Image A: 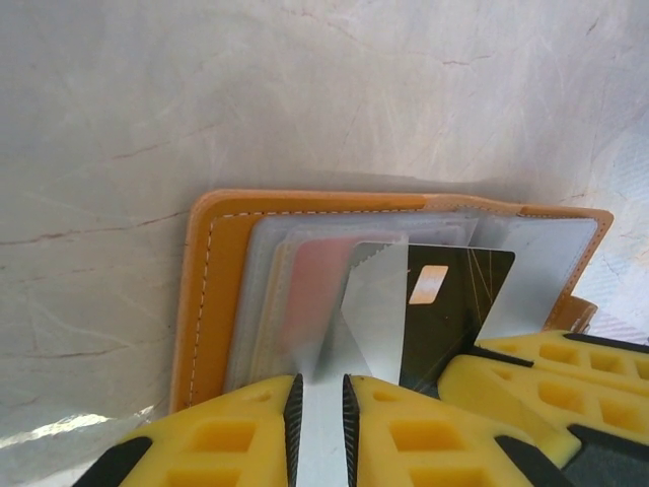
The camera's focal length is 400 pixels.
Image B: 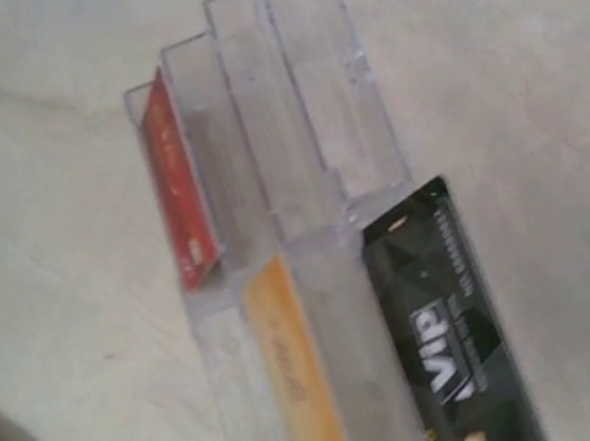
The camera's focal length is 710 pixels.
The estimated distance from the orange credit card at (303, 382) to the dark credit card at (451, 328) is 6.6cm.
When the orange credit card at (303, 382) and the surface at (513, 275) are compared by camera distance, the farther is the surface at (513, 275).
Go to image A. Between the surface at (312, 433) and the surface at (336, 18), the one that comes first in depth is the surface at (336, 18).
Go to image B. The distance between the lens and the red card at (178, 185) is 30.6cm.
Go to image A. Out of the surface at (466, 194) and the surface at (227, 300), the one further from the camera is the surface at (466, 194).
